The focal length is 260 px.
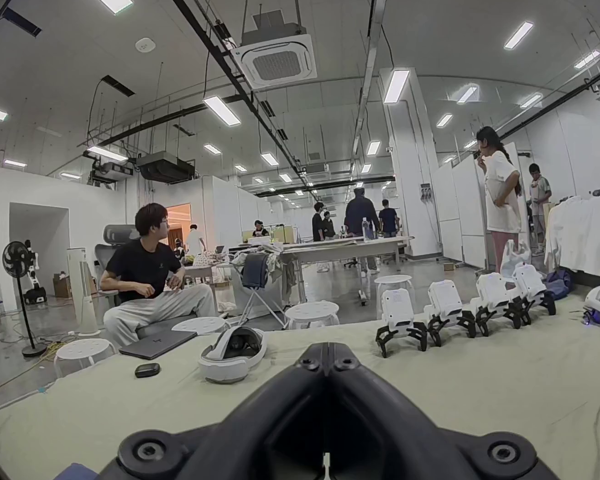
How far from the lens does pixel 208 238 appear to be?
7.103m

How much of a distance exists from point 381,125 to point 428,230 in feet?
11.424

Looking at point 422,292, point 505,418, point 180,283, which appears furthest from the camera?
point 422,292

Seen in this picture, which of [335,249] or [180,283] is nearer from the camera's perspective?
[180,283]

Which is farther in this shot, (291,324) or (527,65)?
(527,65)

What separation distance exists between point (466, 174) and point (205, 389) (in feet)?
14.267

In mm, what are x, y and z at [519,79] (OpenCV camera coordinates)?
(6566, -4932, 4830)

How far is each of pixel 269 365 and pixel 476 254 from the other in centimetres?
394.2

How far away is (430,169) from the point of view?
557.7 cm

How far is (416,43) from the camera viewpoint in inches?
174.16

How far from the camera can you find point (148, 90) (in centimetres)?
520.7

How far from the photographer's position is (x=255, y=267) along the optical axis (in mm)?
2318

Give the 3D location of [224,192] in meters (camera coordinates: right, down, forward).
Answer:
(-2.316, -1.422, 7.629)

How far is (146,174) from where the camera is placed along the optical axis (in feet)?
21.302

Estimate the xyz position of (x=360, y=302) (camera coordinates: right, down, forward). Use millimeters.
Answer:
(767, 805, 3186)

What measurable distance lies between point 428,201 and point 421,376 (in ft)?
19.385

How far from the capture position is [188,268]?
2.476 meters

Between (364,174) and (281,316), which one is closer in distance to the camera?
(281,316)

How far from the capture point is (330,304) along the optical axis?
1493mm

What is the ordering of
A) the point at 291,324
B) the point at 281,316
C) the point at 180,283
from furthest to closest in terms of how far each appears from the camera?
the point at 281,316 → the point at 180,283 → the point at 291,324

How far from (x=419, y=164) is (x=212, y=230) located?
19.067 ft

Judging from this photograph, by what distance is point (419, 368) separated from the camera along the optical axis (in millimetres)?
566

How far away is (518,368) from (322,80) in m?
7.287
